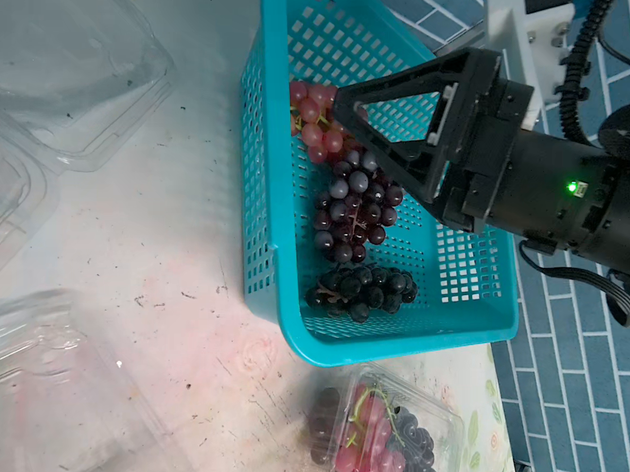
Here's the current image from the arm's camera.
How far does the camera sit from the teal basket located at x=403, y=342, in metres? Around 0.252 m.
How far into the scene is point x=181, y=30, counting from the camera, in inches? Its depth is about 12.3 in.
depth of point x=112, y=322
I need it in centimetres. Estimated at 24.0 cm.
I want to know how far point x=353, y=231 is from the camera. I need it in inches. Close to 13.5 in.
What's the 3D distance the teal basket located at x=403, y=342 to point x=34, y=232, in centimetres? About 23.2 cm, straight-line.
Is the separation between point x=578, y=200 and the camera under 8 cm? no
